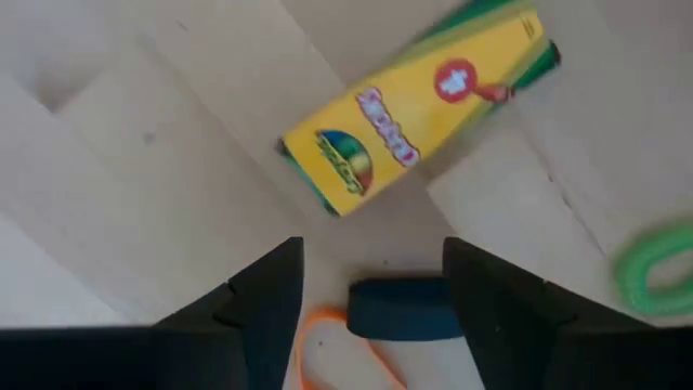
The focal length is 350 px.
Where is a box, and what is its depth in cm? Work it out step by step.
Location: (487, 52)
Opposite edges: (393, 60), (448, 138)
Size in the image = √((448 − 393)² + (138 − 60)²) = 95 px
True size ≈ 3.4 cm
Depth = focal length × true size ÷ size in the image = 350 × 3.4 ÷ 95 = 12.5 cm
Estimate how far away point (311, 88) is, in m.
0.14
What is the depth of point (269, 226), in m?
0.15
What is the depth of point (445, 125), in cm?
12.6
